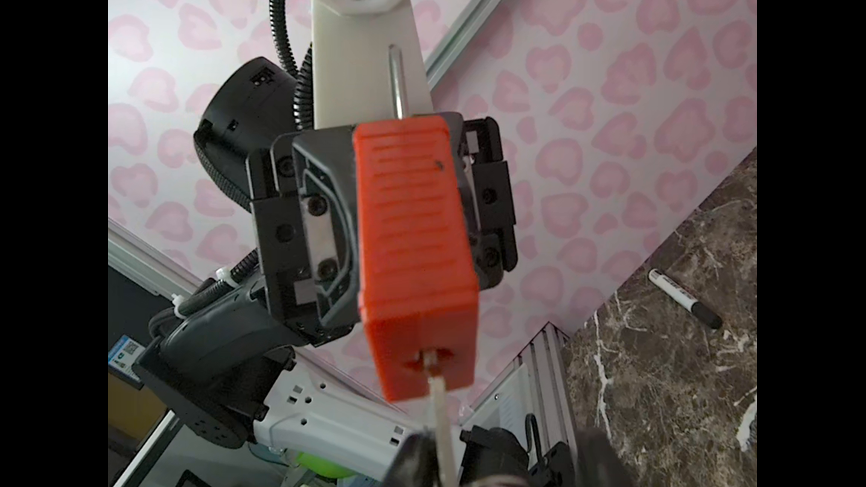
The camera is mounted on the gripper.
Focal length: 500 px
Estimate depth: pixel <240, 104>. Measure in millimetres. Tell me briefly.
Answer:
Maybe 265 mm.
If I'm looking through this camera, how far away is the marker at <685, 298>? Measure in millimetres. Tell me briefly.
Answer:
Looks like 557 mm.
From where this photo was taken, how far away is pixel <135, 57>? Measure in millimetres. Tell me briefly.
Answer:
About 706 mm from the camera.
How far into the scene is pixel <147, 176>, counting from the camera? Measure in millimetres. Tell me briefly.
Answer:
Roughly 774 mm from the viewpoint.
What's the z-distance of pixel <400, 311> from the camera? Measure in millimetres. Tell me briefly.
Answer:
Estimated at 90 mm.
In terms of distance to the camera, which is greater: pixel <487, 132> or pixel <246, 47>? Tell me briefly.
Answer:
Probably pixel <246, 47>.
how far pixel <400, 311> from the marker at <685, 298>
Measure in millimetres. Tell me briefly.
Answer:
approx 557 mm
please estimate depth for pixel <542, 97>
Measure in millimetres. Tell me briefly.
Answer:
Somewhere near 675 mm.
